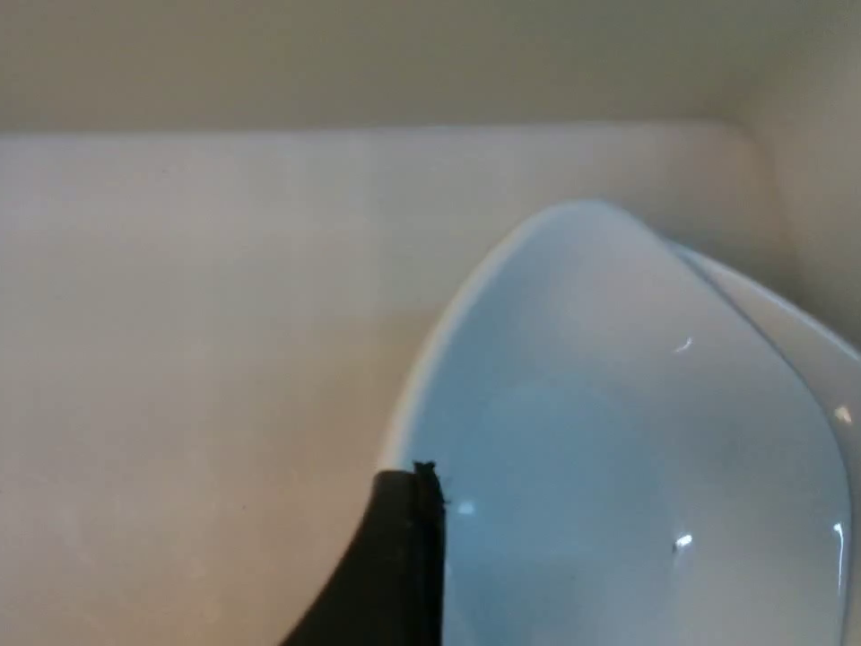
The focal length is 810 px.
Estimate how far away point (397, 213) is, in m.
0.26
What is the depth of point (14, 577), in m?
0.21
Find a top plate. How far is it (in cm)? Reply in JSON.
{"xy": [623, 432], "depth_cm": 21.6}
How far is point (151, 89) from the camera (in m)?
0.23
